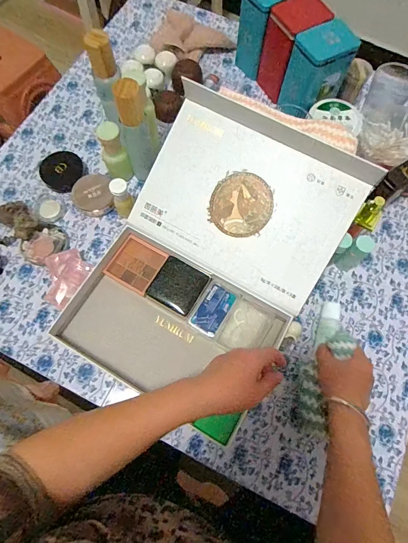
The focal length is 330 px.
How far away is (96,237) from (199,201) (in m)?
0.18

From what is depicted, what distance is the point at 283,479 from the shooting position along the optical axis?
17.16 inches

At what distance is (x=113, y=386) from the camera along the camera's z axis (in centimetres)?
46.8

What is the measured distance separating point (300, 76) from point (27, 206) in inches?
19.45

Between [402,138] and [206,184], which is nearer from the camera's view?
[206,184]

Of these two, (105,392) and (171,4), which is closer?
(105,392)

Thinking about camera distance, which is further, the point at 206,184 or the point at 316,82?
the point at 316,82

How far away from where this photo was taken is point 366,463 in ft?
1.15

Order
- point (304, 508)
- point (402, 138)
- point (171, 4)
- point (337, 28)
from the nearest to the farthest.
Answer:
point (304, 508), point (337, 28), point (402, 138), point (171, 4)

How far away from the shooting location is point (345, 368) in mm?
423

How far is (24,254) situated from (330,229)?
1.497 feet

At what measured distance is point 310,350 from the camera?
48.8cm

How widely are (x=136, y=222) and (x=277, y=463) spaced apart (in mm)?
387

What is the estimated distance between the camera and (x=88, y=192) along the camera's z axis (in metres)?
0.54

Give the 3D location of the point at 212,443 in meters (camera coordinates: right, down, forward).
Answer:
(0.011, 0.231, 0.447)

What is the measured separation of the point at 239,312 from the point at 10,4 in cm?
184.1

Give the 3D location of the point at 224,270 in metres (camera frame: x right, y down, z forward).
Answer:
(0.029, -0.002, 0.476)

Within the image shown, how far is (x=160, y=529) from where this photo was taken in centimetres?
32.7

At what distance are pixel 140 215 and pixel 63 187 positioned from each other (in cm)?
16.9

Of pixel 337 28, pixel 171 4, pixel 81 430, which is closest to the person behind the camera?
pixel 81 430

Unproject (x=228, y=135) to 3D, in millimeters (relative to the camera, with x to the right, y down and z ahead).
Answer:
(35, -191, 466)

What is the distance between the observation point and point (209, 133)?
0.47 m

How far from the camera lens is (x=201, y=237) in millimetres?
480
